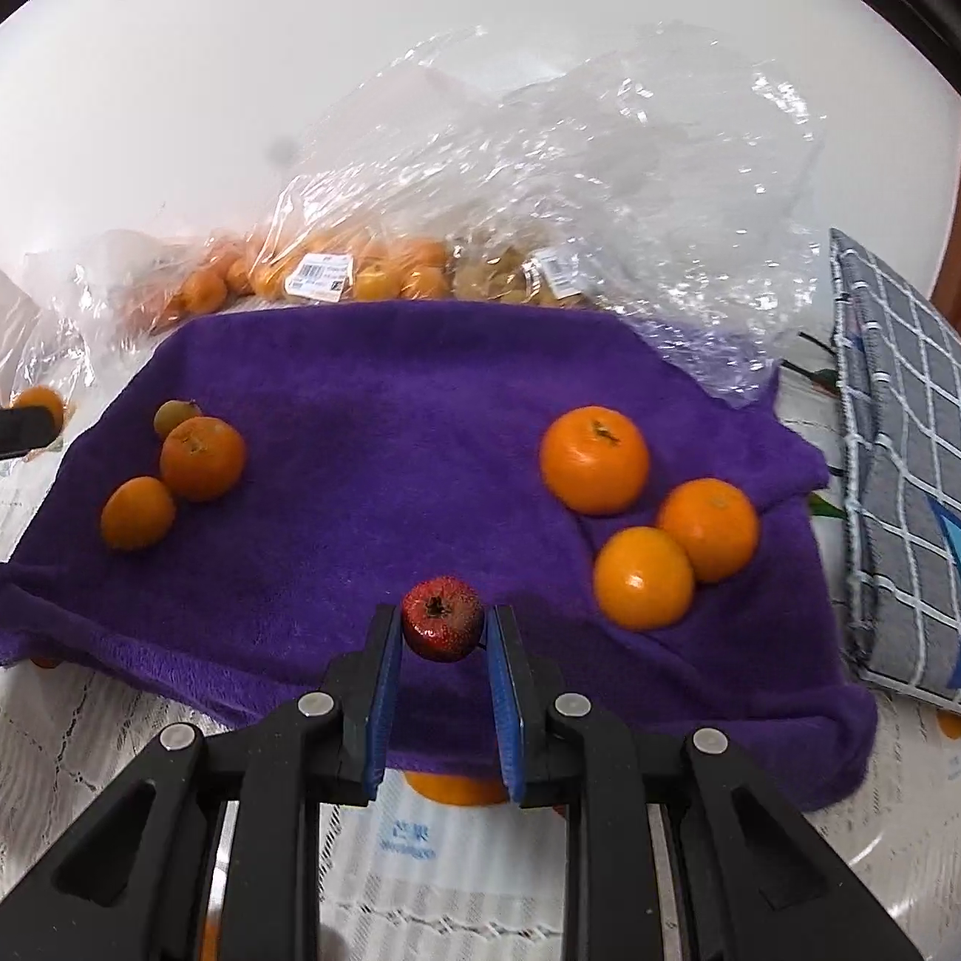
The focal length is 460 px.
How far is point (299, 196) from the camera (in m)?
0.30
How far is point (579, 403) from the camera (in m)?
0.22
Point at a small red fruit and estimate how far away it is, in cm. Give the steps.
Position in the image: (443, 618)
Edge pixels: (442, 576), (442, 662)
Apparent size = 662 - 576 = 86 px
Physical size ~ 2.3 cm
Depth = focal length * physical size / apparent size = 460 * 2.3 / 86 = 12.3 cm
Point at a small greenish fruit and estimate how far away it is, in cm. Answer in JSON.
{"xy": [174, 416], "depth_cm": 20.3}
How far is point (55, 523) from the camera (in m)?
0.16
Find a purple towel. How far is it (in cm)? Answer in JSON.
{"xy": [361, 415], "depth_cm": 22.3}
